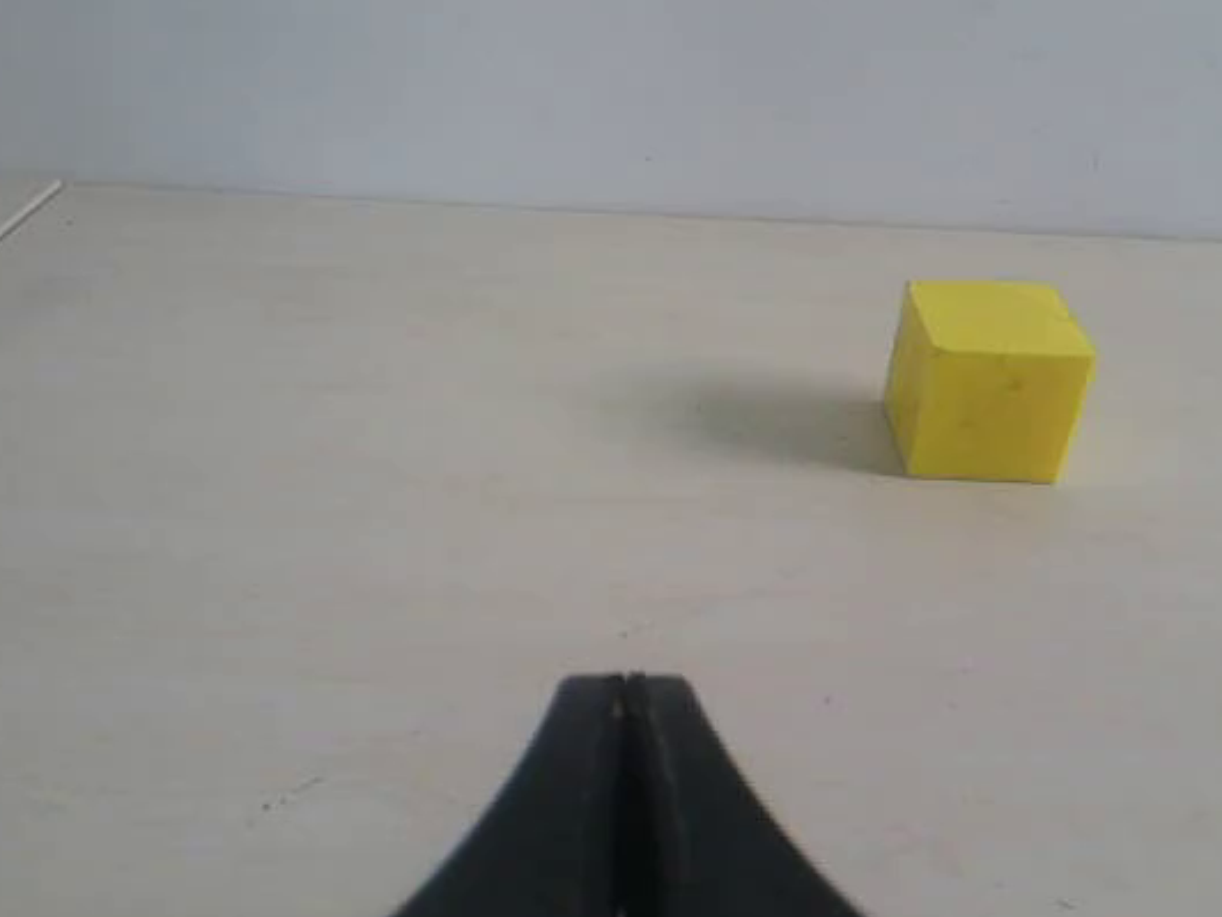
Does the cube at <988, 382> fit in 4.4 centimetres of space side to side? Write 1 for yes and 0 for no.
0
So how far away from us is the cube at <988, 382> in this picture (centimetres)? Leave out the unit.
42.7
